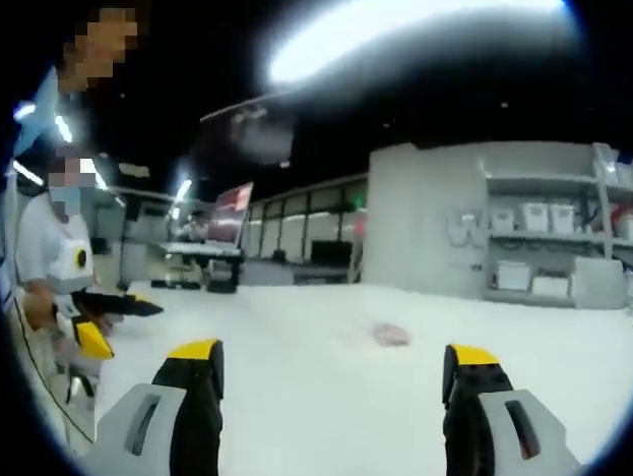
Is point x=319, y=217 further back in the scene than point x=399, y=178? Yes or no?

Yes.

Between point x=427, y=376 and point x=287, y=139, what's closest to the camera?

point x=427, y=376

Estimate how far from the lens point x=443, y=308 is. Measure in centimetres. Just the number.

67

